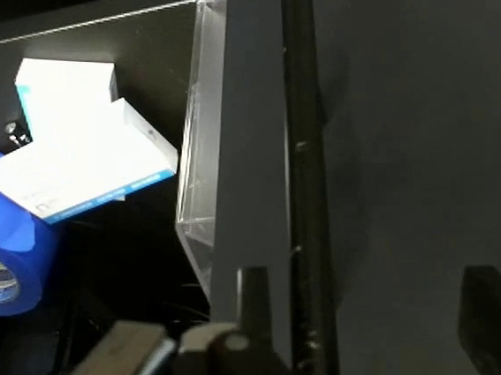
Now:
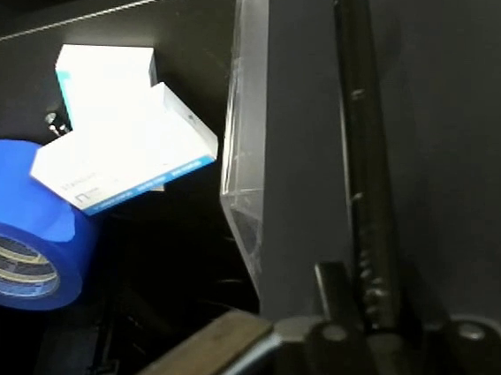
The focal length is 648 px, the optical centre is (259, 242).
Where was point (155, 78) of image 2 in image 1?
[115, 93]
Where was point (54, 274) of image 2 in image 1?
[14, 281]
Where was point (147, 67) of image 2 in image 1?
[107, 83]
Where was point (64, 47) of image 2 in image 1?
[25, 60]
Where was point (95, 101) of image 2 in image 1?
[56, 114]
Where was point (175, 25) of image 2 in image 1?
[135, 42]
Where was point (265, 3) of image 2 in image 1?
[222, 27]
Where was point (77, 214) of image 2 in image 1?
[37, 223]
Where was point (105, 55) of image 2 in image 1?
[65, 69]
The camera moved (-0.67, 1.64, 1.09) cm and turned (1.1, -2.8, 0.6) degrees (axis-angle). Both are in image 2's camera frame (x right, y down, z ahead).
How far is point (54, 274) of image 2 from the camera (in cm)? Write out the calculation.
Match in image 1: (14, 281)
Lens distortion: small
With the camera's turn undone = (14, 281) rotated by (-1.1, 2.8, -0.6) degrees = (50, 295)
Disparity in y = 295 − 274 = 21 px
Pixels from centre = 295 − 242 = 53 px
Depth = (focal length × move down − pixels from centre × move ahead) ÷ disparity = (648 × 1.64 − 53 × 1.09) ÷ 21 = (1062.72 − 57.77) ÷ 21 = 1004.95 ÷ 21 = 47.9 cm
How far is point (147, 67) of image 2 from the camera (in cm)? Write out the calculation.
Match in image 1: (107, 83)
Lens distortion: small
With the camera's turn undone = (107, 83) rotated by (-1.1, 2.8, -0.6) degrees = (139, 99)
Disparity in y = 99 − 67 = 32 px
Pixels from centre = 99 − 242 = -143 px
Depth = (focal length × move down − pixels from centre × move ahead) ÷ disparity = (648 × 1.64 − (-143) × 1.09) ÷ 32 = (1062.72 − (-155.87)) ÷ 32 = 1218.59 ÷ 32 = 38.1 cm
